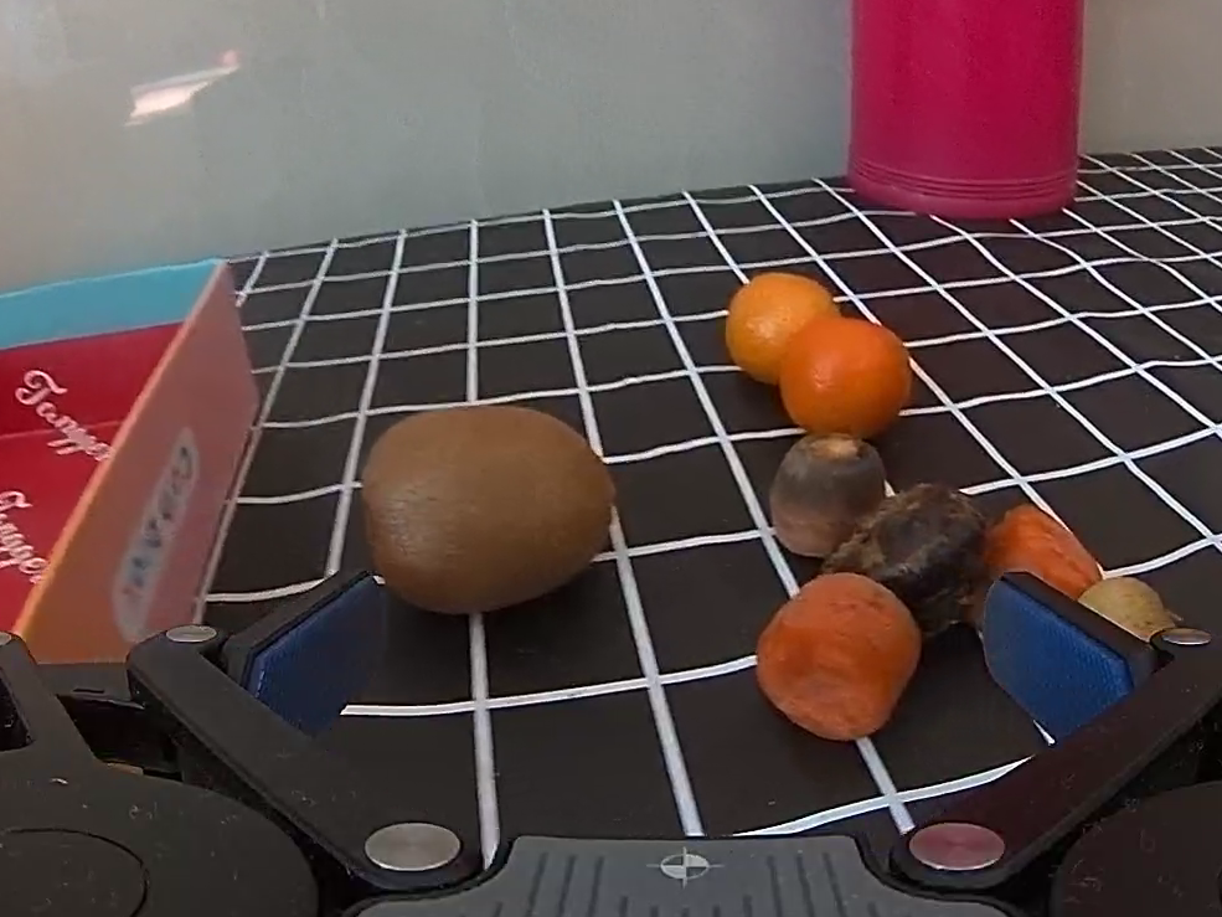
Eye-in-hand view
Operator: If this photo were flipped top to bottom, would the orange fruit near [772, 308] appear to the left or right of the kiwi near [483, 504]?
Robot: right
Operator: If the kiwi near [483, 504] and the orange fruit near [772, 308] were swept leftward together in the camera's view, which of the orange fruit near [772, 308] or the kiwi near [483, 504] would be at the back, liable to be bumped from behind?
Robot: the orange fruit
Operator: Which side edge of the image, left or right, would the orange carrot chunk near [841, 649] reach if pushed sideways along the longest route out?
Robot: left
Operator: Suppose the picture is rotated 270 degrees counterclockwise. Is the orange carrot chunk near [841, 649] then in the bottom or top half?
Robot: bottom
